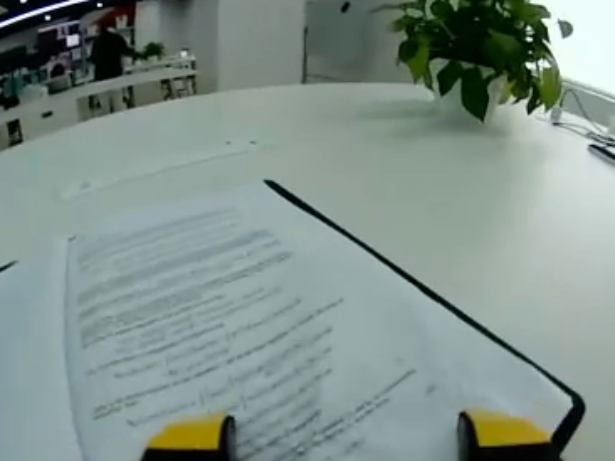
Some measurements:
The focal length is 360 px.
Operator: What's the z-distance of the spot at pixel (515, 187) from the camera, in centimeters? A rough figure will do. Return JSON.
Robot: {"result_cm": 35}
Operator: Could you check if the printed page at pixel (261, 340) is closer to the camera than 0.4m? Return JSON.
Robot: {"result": true}
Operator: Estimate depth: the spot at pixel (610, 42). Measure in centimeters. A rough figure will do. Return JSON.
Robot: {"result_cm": 127}
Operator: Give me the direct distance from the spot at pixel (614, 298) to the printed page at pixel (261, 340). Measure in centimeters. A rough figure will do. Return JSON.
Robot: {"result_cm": 24}
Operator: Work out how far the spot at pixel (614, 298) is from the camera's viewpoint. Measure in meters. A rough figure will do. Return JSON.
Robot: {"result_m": 0.18}
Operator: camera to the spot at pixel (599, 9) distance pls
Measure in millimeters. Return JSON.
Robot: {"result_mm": 1243}
